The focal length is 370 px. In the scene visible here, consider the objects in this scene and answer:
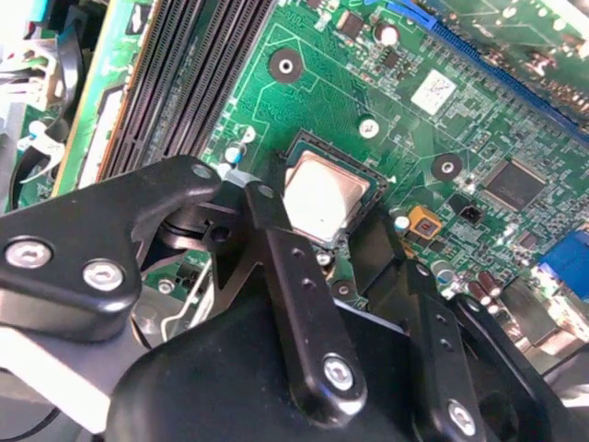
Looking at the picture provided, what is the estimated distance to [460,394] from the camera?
0.242 feet

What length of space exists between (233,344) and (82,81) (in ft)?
0.288

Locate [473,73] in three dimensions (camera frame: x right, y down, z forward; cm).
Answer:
(6.5, -5.2, 13.0)

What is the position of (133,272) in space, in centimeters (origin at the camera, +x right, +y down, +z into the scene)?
(-2.9, 1.0, 6.7)

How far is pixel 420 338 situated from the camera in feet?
0.284

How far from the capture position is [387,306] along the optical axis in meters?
0.113

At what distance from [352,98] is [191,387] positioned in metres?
0.113

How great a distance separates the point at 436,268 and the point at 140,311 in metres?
0.156

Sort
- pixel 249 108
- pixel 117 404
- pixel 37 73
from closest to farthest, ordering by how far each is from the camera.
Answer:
1. pixel 117 404
2. pixel 37 73
3. pixel 249 108

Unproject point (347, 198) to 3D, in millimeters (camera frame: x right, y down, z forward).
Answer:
(22, -8, 150)

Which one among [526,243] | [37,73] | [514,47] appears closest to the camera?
[514,47]

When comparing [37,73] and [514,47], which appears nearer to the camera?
[514,47]

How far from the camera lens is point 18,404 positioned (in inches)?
8.14

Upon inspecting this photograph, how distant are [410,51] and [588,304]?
0.136 m

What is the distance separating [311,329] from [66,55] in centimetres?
9.8

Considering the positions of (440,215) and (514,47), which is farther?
(440,215)

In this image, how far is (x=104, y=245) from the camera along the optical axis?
68 mm

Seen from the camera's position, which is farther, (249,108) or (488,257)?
(488,257)

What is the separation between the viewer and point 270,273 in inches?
3.26

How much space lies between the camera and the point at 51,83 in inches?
4.49

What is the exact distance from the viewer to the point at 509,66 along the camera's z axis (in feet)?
0.348

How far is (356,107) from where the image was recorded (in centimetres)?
13.7

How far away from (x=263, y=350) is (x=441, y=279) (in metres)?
0.128
